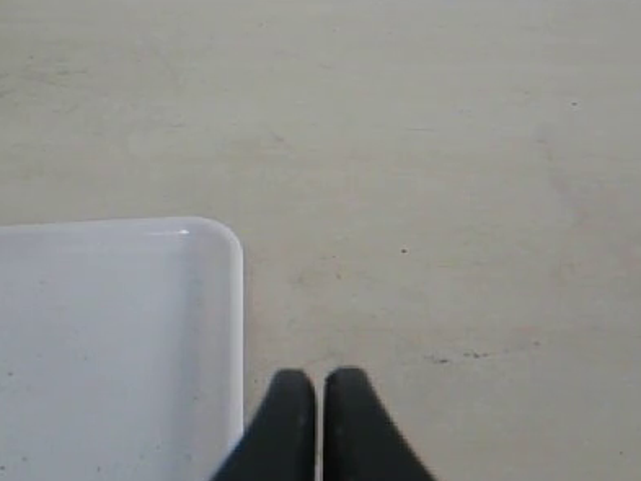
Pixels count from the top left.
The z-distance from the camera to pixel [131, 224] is 41.3 cm.
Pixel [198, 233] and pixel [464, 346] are 14.7 cm apart.
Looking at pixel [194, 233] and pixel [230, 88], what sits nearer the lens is pixel [194, 233].
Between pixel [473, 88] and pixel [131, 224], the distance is 24.5 cm.
